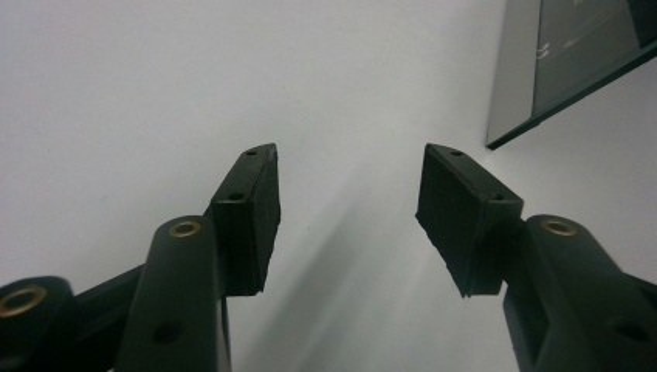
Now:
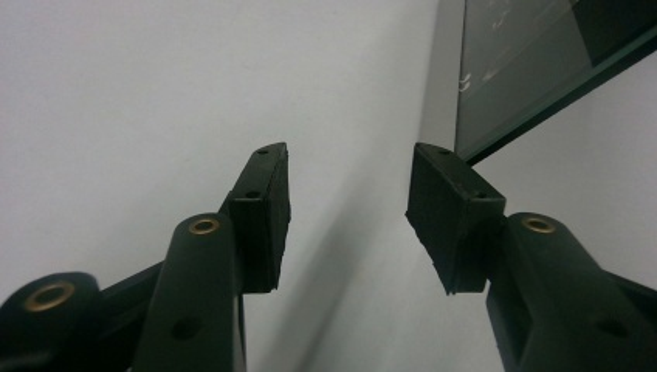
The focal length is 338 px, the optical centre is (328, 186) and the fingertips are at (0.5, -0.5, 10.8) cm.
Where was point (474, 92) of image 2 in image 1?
[554, 57]
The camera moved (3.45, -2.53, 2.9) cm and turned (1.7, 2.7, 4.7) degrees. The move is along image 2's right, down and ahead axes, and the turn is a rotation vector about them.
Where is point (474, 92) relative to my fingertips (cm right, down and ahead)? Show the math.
Match in image 1: (554, 57)
Lens distortion: small
Corrected for the turn = (554, 57) rotated by (-1.7, -2.7, -4.7) degrees = (519, 55)
Shift in x = 519 - 474 = 45 px
Pixels from centre = 519 - 328 = 191 px
Depth = (focal length × move right - pixels from centre × move ahead) / shift = (338 × 3.45 - 191 × 2.9) / 45 = (1166.1 - 553.9) / 45 = 612.2 / 45 = 13.6 cm
Right of the camera = (x - centre x) × depth / focal length = (474 - 328) × 13.6 / 338 = 5.9 cm
Down from the camera = (y - centre y) × depth / focal length = (92 - 186) × 13.6 / 338 = -3.8 cm
Offset = (right, down, depth) - fingertips = (5.9, -3.8, 13.6) - (0.5, -0.5, 10.8) = (5.4, -3.3, 2.8) cm
Would the fingertips close on that exact spot? no
